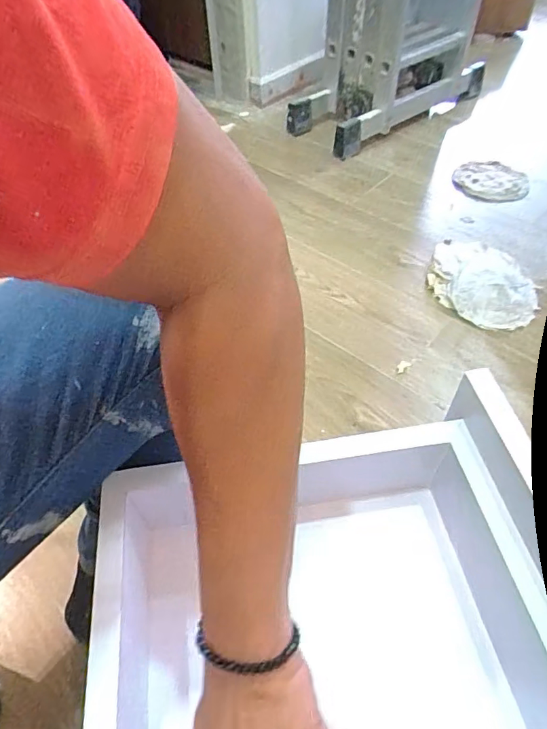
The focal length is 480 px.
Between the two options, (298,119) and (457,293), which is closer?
(457,293)

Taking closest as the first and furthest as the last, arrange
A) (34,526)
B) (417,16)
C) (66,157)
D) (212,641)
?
(66,157) → (212,641) → (34,526) → (417,16)

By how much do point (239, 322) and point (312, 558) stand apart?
31.1 centimetres

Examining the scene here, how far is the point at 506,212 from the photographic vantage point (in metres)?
1.157

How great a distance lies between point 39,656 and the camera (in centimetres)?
59.1

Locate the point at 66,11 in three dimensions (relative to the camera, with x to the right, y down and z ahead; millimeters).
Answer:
(-60, -102, 137)

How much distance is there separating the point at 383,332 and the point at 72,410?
689 mm

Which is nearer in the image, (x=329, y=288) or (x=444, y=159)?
(x=329, y=288)

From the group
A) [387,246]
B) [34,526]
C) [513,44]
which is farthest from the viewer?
[513,44]

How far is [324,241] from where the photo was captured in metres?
1.137

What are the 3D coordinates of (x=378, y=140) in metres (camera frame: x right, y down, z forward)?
(0.300, -0.642, 1.363)

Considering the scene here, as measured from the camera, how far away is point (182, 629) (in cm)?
41.0

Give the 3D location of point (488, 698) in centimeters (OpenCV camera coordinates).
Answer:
(17.1, 26.6, 38.0)

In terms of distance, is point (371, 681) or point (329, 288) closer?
point (371, 681)

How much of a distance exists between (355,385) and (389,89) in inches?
36.08

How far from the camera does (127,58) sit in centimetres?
15.4

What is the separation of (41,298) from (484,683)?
45.3 cm

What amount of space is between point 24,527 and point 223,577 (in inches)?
6.54

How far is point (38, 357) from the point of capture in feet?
1.080

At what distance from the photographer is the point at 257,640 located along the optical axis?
0.275 m

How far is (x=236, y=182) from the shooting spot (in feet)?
0.702

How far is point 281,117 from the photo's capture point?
1.430m

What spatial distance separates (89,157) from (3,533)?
0.280 m
